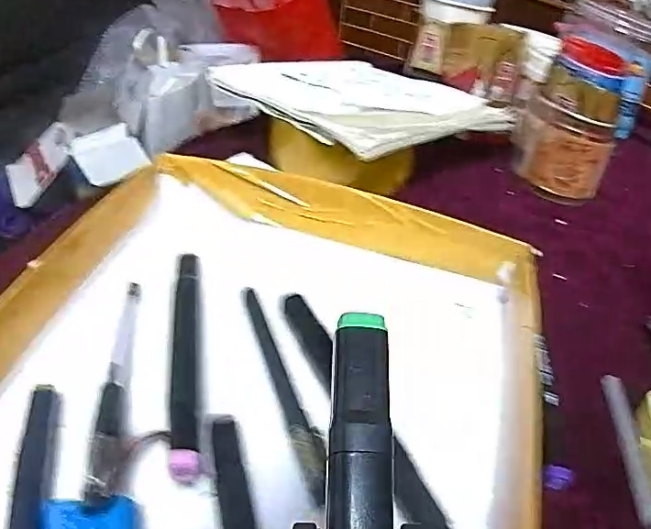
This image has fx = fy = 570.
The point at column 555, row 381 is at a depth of 28.5 centimetres.
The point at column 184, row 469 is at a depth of 19.3 centimetres.
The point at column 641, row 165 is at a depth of 57.1 centimetres.
